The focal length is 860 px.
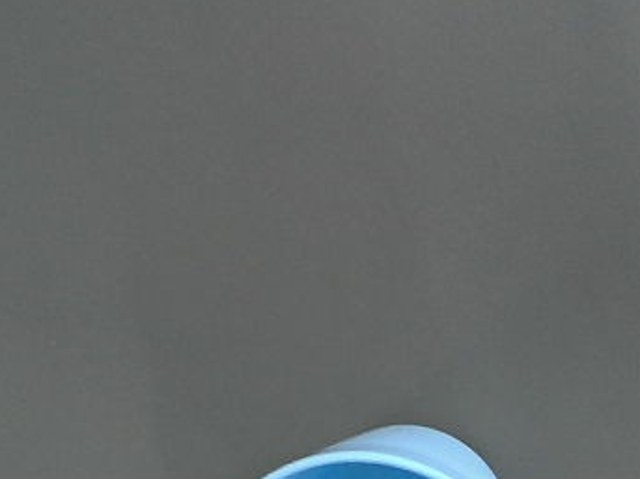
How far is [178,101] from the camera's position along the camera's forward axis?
273 mm

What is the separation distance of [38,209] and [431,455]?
0.157 meters

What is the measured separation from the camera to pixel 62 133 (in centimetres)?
28.2

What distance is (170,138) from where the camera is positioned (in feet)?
0.898

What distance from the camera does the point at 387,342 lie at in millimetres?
258

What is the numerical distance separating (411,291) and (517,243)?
0.112 ft

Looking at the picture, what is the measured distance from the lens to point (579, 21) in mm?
247

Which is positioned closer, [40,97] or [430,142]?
[430,142]

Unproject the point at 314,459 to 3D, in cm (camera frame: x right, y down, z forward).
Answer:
(-0.1, 4.3, 17.2)

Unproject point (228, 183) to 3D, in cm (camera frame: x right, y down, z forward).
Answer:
(-2.9, -1.8, 26.9)

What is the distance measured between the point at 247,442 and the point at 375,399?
4.2 cm

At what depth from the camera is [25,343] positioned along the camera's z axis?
0.283 metres

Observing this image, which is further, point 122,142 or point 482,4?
point 122,142

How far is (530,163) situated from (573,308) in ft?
0.142

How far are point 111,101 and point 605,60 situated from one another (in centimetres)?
15.4

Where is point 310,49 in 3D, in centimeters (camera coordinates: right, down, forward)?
(-0.3, -5.9, 26.4)

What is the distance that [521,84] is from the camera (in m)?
0.251

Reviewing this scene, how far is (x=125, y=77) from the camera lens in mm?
277

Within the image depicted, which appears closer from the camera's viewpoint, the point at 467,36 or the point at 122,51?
the point at 467,36

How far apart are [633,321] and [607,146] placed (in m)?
0.050

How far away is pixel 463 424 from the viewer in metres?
0.253
